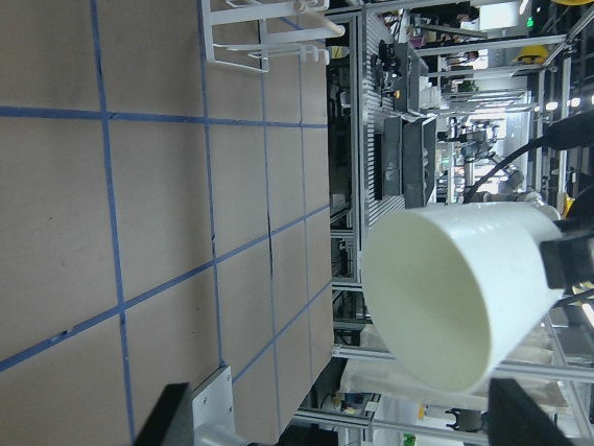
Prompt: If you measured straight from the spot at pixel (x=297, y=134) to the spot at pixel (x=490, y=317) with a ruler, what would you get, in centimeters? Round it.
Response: About 102 centimeters

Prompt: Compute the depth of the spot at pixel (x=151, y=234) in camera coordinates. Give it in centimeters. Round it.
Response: About 68 centimeters

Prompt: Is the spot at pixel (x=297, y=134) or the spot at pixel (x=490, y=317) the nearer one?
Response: The spot at pixel (x=490, y=317)

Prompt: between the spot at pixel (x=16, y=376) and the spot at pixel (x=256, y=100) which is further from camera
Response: The spot at pixel (x=256, y=100)

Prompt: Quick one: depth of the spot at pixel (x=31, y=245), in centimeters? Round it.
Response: About 50 centimeters

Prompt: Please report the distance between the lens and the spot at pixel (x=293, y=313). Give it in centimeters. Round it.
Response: About 123 centimeters

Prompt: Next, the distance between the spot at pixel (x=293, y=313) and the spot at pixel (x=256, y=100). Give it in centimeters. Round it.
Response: About 54 centimeters

